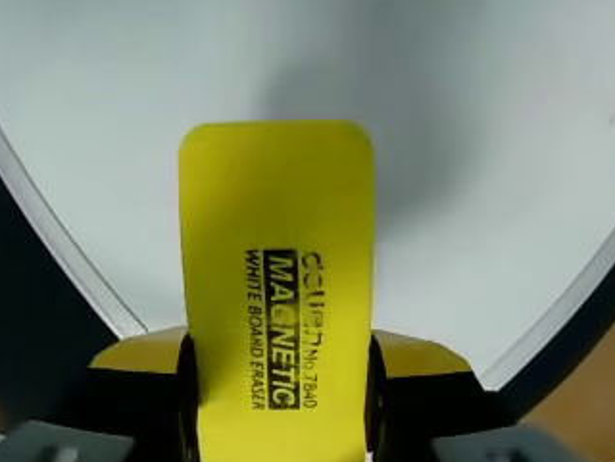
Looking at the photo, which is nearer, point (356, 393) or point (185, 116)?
point (356, 393)

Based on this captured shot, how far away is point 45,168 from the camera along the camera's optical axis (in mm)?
185

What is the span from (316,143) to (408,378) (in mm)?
56

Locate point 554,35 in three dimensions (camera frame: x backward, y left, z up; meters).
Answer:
(-0.171, -0.137, 0.098)

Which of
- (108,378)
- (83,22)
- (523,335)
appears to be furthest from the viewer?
(523,335)

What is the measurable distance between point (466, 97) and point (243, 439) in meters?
0.17

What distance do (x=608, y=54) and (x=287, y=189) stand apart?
218 mm

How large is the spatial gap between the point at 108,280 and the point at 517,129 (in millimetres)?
223

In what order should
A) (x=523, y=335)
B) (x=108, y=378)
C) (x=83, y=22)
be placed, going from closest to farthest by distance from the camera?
1. (x=108, y=378)
2. (x=83, y=22)
3. (x=523, y=335)

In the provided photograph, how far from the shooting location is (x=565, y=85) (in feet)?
0.58

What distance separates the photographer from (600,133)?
0.18 m

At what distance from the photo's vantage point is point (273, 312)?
0.09 metres

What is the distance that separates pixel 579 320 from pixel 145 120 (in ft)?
0.87

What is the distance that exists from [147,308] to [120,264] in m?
0.03

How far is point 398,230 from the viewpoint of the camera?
7.39 inches

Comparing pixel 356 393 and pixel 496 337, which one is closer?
pixel 356 393

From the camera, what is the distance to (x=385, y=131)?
181mm

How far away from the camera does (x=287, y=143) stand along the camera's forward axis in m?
0.09

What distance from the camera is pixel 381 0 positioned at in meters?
0.17

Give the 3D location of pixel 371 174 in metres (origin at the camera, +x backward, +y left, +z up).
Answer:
(-0.090, -0.015, 0.013)

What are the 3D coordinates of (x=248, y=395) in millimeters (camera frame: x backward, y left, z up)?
(-94, 14, -41)

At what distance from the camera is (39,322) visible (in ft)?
0.67
